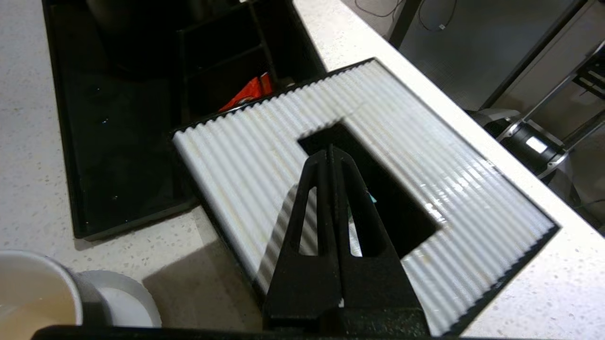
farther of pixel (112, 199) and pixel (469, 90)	Pixel (469, 90)
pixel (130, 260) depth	244 mm
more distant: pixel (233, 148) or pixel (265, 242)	Pixel (233, 148)
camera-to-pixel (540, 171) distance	894 mm
